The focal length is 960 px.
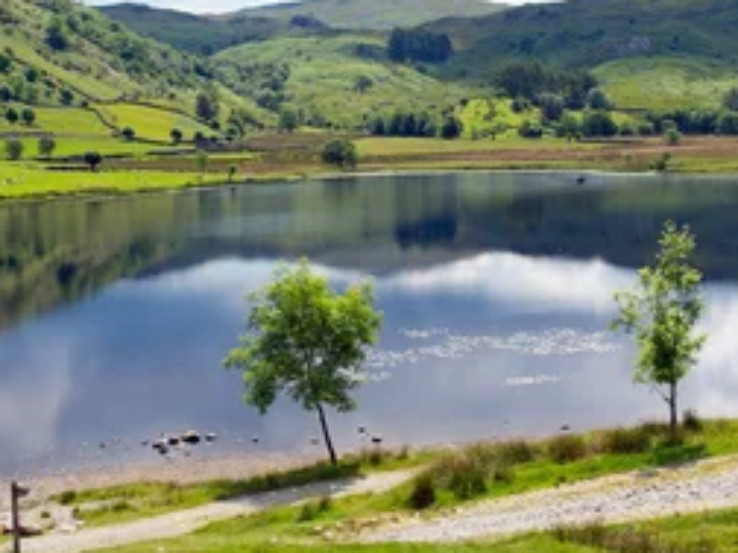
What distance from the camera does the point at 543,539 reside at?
29.5 m

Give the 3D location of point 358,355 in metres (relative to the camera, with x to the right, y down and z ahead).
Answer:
(-0.68, 4.41, 55.90)

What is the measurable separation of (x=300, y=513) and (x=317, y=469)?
1084 centimetres

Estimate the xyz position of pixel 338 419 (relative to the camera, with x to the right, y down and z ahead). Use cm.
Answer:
(-228, 993, 6921)

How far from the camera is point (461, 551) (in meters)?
28.7

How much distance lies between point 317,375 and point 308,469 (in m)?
5.70

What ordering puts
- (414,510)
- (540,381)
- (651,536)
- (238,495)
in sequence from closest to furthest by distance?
1. (651,536)
2. (414,510)
3. (238,495)
4. (540,381)

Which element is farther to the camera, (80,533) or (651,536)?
(80,533)

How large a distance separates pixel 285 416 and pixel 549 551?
45428 mm

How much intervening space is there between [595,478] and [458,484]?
568 centimetres

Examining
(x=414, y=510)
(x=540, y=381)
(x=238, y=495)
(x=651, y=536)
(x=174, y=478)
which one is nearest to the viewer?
(x=651, y=536)

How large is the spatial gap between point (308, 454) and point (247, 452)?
14.1ft

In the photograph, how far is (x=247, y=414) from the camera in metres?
72.2

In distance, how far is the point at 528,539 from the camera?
1176 inches

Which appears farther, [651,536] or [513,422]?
[513,422]

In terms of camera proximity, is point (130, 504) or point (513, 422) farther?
point (513, 422)

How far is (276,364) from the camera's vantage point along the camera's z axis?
179 feet

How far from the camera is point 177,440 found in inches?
2595

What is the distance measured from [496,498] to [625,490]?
502 cm

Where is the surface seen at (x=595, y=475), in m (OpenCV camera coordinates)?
(9.47, 8.25, 42.20)

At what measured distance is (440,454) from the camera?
171ft

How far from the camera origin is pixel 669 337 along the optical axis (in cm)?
5129

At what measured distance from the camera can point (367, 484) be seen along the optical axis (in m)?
47.6
